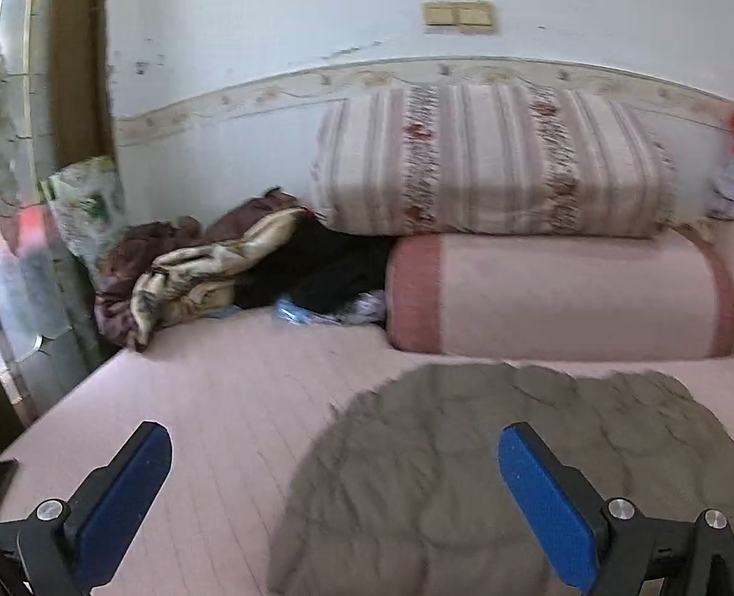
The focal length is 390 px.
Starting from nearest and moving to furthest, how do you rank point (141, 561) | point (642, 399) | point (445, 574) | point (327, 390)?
point (445, 574)
point (141, 561)
point (642, 399)
point (327, 390)

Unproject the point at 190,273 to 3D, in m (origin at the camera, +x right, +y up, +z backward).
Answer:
(-0.386, 0.056, -0.791)

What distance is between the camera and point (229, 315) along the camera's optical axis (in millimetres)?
837

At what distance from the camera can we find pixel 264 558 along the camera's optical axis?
0.327 m

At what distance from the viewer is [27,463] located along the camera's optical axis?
15.73 inches

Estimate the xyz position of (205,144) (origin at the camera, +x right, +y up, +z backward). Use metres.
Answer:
(-0.463, 0.456, -1.009)

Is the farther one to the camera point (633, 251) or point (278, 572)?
point (633, 251)

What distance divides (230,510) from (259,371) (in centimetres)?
30.0

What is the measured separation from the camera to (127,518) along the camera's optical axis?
7.0cm

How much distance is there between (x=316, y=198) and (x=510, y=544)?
69.8 centimetres

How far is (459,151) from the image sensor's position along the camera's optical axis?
27.92 inches

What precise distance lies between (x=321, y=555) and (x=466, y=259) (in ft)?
1.913

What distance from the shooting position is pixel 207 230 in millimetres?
1003

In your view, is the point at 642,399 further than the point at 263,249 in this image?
No

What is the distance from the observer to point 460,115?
2.422ft

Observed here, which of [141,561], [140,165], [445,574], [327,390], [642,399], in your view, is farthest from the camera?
[140,165]

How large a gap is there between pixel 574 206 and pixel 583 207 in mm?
19

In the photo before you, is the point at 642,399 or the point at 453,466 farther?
the point at 642,399

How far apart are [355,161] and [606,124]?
549 mm

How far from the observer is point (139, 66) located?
0.939 m

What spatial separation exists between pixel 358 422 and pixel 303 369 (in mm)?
237

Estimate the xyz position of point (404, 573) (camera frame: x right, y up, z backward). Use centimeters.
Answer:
(3.3, -21.2, -24.6)

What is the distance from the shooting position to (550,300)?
670 millimetres
